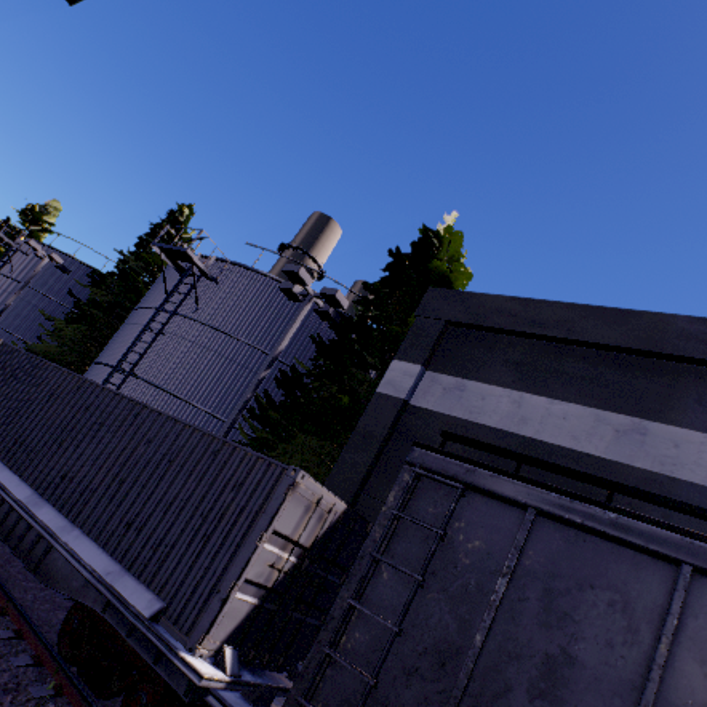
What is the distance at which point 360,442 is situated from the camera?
1254cm

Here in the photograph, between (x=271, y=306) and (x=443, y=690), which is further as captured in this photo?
(x=271, y=306)

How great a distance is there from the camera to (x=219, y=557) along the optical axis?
687cm

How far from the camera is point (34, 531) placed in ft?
29.4

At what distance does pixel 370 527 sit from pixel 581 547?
15.0ft

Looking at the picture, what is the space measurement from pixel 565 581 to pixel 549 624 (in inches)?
16.0

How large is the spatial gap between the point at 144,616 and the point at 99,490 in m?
3.09

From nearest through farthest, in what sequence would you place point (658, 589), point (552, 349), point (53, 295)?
point (658, 589) → point (552, 349) → point (53, 295)

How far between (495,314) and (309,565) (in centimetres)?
803

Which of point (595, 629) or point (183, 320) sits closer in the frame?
point (595, 629)

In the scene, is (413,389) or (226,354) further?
(226,354)

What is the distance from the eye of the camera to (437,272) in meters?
17.9

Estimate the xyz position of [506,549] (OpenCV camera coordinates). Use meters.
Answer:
(1.50, 1.93, 4.84)

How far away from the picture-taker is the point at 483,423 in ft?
37.8

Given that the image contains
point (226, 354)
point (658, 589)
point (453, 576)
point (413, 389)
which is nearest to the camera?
point (658, 589)

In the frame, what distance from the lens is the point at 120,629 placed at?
6807 millimetres

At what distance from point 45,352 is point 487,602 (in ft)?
95.0

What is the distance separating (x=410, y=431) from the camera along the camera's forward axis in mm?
12319

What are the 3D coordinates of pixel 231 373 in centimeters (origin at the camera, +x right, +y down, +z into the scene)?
(-470, 84, 1985)

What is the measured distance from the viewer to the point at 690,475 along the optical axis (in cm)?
900

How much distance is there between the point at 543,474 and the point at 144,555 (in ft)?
24.8

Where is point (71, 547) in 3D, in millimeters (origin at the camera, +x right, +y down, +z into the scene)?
(-4527, 3142, 8080)

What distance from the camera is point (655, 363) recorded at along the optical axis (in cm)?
1053
